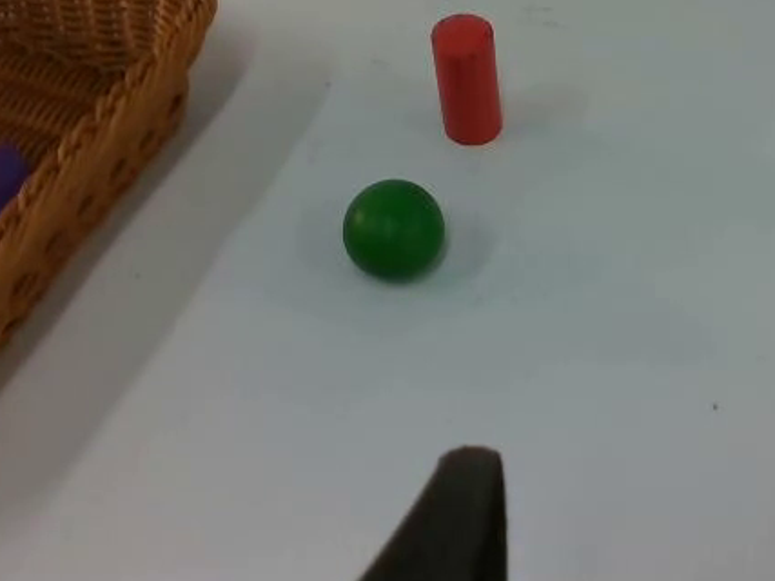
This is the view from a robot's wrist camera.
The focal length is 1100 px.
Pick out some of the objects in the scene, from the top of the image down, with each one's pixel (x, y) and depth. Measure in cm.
1. red cylinder: [461, 44]; 50.6 cm
2. green ball: [394, 229]; 47.0 cm

